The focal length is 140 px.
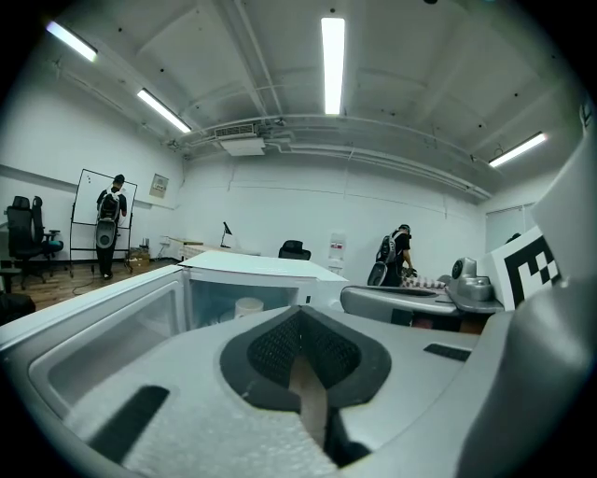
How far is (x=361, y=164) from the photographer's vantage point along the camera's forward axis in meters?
2.664

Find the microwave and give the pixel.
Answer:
(281, 270)

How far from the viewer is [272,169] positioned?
291.0 centimetres

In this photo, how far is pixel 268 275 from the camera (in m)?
0.342

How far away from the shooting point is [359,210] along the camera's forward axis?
262.7 cm

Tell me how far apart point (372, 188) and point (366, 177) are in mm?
256

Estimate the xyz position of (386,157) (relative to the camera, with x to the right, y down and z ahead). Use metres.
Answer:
(1.539, -1.409, 2.042)

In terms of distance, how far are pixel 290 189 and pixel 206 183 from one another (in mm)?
2238

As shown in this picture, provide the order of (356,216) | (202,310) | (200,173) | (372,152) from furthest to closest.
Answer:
(200,173) > (356,216) > (372,152) > (202,310)

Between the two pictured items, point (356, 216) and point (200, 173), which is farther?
point (200, 173)

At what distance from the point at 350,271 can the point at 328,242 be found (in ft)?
2.290

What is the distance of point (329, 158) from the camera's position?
2755mm

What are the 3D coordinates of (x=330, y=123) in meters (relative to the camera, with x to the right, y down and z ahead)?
(0.597, -2.138, 2.189)

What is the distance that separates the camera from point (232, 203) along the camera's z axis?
298.6cm

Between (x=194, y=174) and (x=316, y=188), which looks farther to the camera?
(x=194, y=174)

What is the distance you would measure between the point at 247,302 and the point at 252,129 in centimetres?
280.1

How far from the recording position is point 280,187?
2862 mm

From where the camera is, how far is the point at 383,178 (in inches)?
102.24

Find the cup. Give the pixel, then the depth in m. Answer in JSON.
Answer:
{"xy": [249, 307], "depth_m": 0.363}
